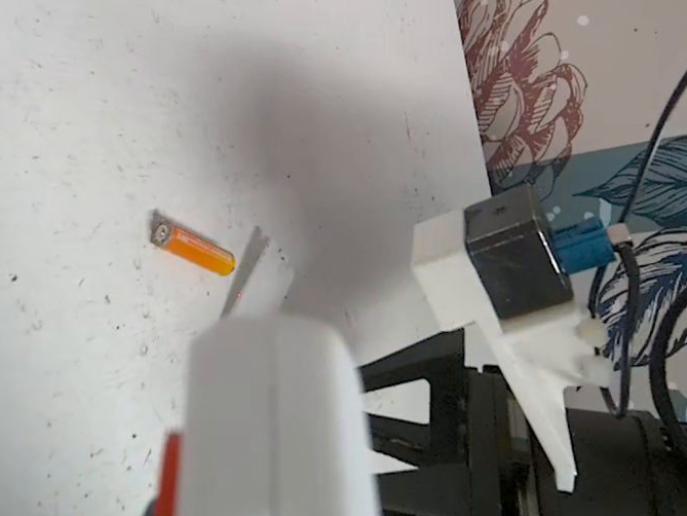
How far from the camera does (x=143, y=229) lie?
25.9 centimetres

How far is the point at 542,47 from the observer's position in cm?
76.5

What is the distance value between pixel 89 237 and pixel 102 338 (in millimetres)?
32

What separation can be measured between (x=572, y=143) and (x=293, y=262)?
501 millimetres

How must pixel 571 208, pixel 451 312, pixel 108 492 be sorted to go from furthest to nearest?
1. pixel 571 208
2. pixel 451 312
3. pixel 108 492

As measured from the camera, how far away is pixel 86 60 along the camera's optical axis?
0.779 ft

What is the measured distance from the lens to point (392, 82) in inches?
20.88

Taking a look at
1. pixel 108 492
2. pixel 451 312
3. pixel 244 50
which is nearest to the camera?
pixel 108 492

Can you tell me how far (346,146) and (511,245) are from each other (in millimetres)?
213

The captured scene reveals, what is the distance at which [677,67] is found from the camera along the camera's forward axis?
71.3cm

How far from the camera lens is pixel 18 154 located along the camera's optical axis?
207mm

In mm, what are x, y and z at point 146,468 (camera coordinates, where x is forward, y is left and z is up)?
(250, 71, -67)

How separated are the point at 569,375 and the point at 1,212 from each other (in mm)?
202

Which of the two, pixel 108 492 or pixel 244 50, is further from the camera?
pixel 244 50

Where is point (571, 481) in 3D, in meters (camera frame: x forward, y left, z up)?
(0.269, -0.076, -0.069)

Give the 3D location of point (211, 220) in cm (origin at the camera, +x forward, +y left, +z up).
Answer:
(30.0, 5.9, 1.6)

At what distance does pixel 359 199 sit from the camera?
1.463ft

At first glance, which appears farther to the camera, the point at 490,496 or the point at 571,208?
the point at 571,208

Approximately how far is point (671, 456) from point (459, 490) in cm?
7.9

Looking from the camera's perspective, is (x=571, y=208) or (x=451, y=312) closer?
(x=451, y=312)

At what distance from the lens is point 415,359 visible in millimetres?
323

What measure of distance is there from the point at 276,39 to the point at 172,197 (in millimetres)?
137

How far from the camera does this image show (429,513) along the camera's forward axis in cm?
25.9
